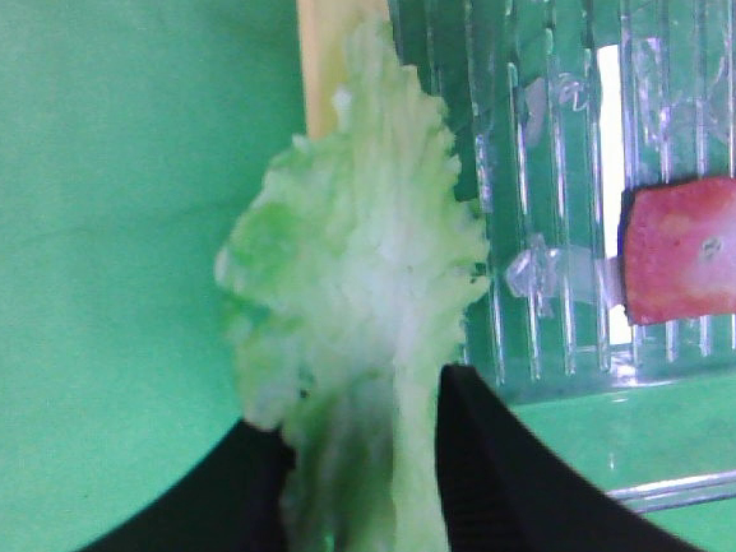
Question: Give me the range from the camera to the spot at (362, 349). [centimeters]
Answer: 10.1 cm

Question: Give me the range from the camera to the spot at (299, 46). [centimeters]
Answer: 17.2 cm

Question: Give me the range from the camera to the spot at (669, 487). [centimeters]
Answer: 15.9 cm

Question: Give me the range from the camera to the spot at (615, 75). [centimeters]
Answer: 18.1 cm

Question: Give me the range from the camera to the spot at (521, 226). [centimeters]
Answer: 18.7 cm

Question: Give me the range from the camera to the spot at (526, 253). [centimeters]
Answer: 18.9 cm

